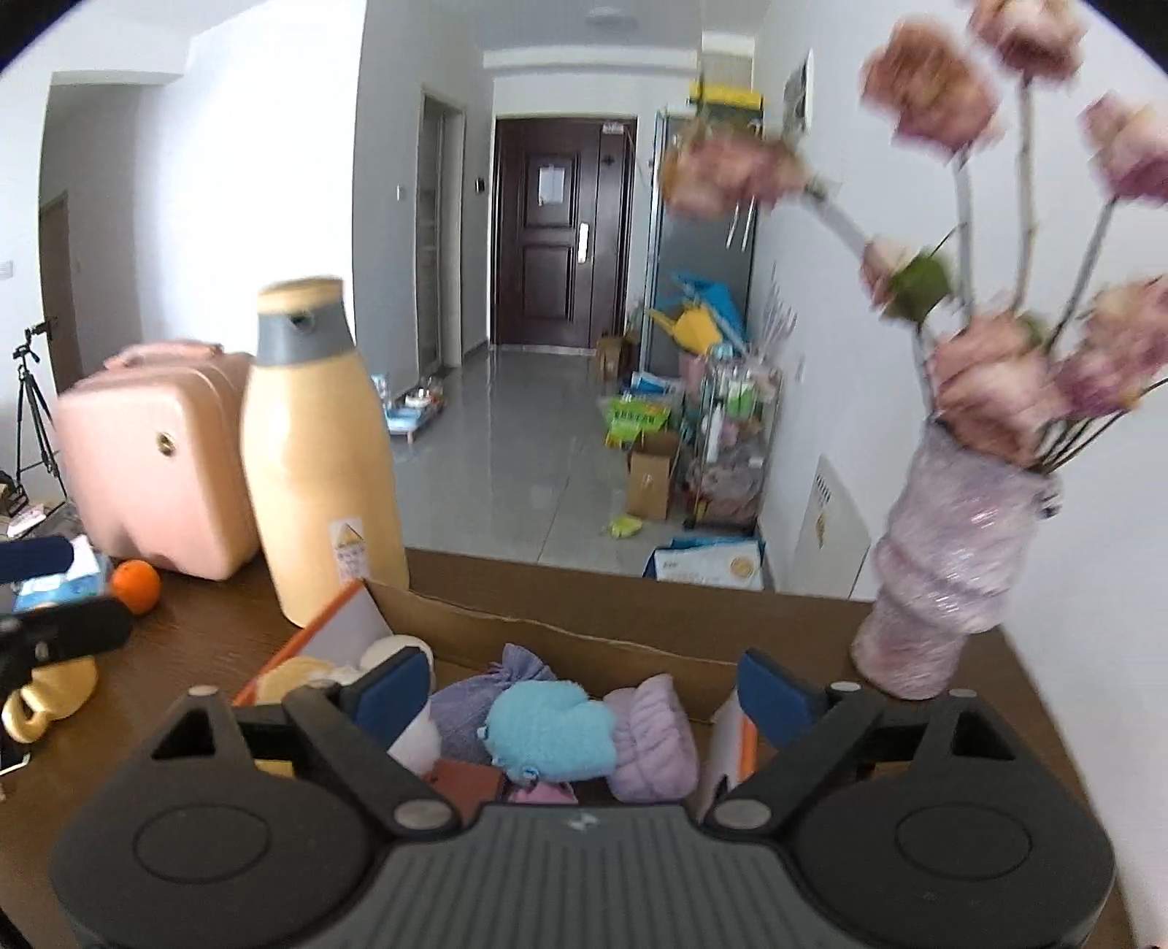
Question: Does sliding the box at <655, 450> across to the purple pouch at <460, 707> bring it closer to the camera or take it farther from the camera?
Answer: Closer

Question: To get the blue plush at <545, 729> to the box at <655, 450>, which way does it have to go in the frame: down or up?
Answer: Up

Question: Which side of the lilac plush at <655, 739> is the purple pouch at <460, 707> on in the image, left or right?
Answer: Left

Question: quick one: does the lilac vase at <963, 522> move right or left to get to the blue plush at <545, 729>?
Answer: Left

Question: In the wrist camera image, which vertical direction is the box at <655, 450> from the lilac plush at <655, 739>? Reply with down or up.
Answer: Up

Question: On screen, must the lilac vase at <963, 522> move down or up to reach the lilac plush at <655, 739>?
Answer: Down

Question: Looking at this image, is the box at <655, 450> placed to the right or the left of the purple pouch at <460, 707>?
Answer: Right

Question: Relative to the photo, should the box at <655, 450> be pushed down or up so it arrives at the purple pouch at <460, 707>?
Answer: Down

